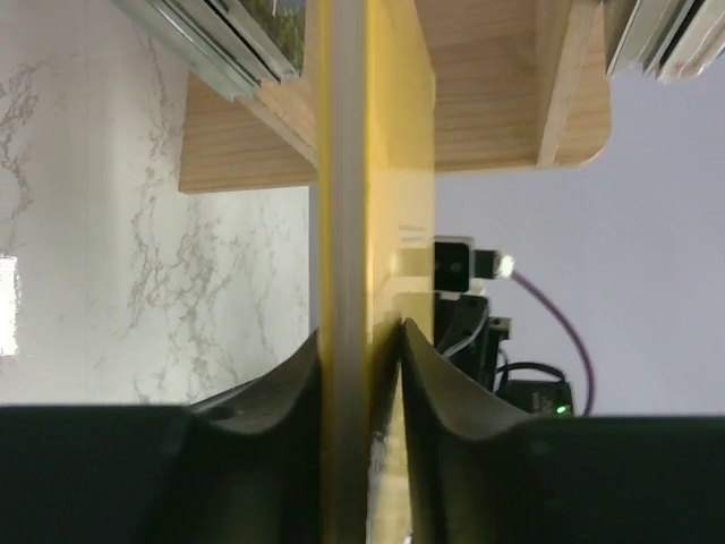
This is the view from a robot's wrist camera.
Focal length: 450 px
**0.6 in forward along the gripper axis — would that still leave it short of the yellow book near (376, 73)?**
Yes.

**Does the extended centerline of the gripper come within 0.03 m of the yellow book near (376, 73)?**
No.

